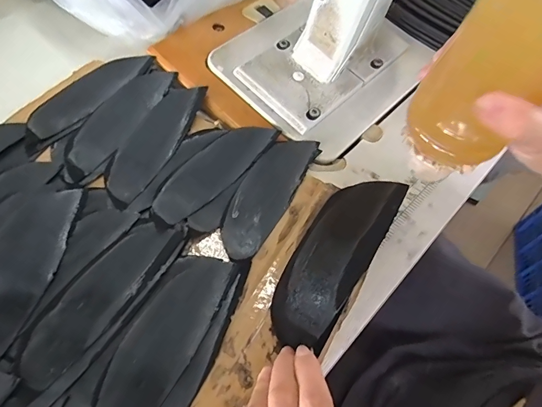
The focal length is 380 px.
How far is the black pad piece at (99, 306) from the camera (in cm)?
28.5
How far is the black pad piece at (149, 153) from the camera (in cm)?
36.1
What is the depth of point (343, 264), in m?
0.280
